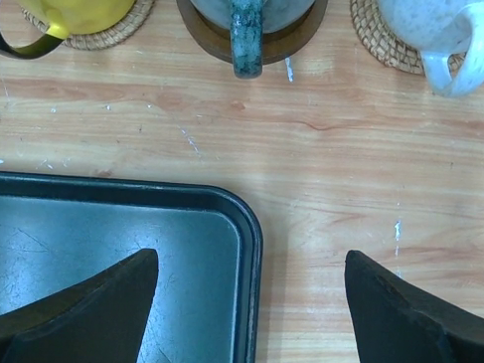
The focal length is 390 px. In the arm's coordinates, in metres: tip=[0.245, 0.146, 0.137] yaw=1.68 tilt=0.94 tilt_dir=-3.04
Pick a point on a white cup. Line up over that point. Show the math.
White cup: at (444, 14)
Going straight down, the gripper lands at: (255, 251)
Error right in the picture ≈ 0.104 m
Error up in the picture ≈ 0.131 m
Picture right, in the arm's axes = (cos(yaw), sin(yaw)) = (cos(1.68), sin(1.68)) = (-0.109, 0.994)
Picture up, in the arm's axes = (-sin(yaw), cos(yaw)) = (-0.994, -0.109)
Move = error right × picture right + error up × picture up = 0.104 × (-0.109, 0.994) + 0.131 × (-0.994, -0.109) = (-0.142, 0.089) m
New position = tip + move = (0.245, 0.146) + (-0.142, 0.089) = (0.103, 0.235) m
Length of the move = √((-0.142)² + 0.089²) = 0.168 m
Lined up already (within 0.02 m)? 0.168 ≥ 0.02, so no
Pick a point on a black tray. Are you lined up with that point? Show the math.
Black tray: at (32, 235)
Going straight down, the gripper lands at: (255, 251)
Error right in the picture ≈ -0.158 m
Error up in the picture ≈ 0.010 m
Picture right, in the arm's axes = (cos(yaw), sin(yaw)) = (cos(1.68), sin(1.68)) = (-0.109, 0.994)
Picture up, in the arm's axes = (-sin(yaw), cos(yaw)) = (-0.994, -0.109)
Move = error right × picture right + error up × picture up = -0.158 × (-0.109, 0.994) + 0.010 × (-0.994, -0.109) = (0.007, -0.158) m
New position = tip + move = (0.245, 0.146) + (0.007, -0.158) = (0.252, -0.012) m
Length of the move = √(0.007² + (-0.158)²) = 0.158 m
Lined up (within 0.02 m)? 0.158 ≥ 0.02, so no
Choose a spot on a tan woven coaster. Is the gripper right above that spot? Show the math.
Tan woven coaster: at (394, 53)
Going straight down, the gripper lands at: (255, 251)
Error right in the picture ≈ 0.098 m
Error up in the picture ≈ 0.140 m
Picture right, in the arm's axes = (cos(yaw), sin(yaw)) = (cos(1.68), sin(1.68)) = (-0.109, 0.994)
Picture up, in the arm's axes = (-sin(yaw), cos(yaw)) = (-0.994, -0.109)
Move = error right × picture right + error up × picture up = 0.098 × (-0.109, 0.994) + 0.140 × (-0.994, -0.109) = (-0.150, 0.082) m
New position = tip + move = (0.245, 0.146) + (-0.150, 0.082) = (0.095, 0.228) m
Length of the move = √((-0.150)² + 0.082²) = 0.171 m
Lined up (within 0.02 m)? 0.171 ≥ 0.02, so no
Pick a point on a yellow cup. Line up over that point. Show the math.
Yellow cup: at (72, 3)
Going straight down, the gripper lands at: (255, 251)
Error right in the picture ≈ -0.109 m
Error up in the picture ≈ 0.147 m
Picture right, in the arm's axes = (cos(yaw), sin(yaw)) = (cos(1.68), sin(1.68)) = (-0.109, 0.994)
Picture up, in the arm's axes = (-sin(yaw), cos(yaw)) = (-0.994, -0.109)
Move = error right × picture right + error up × picture up = -0.109 × (-0.109, 0.994) + 0.147 × (-0.994, -0.109) = (-0.134, -0.124) m
New position = tip + move = (0.245, 0.146) + (-0.134, -0.124) = (0.111, 0.022) m
Length of the move = √((-0.134)² + (-0.124)²) = 0.183 m
Lined up already (within 0.02 m)? 0.183 ≥ 0.02, so no
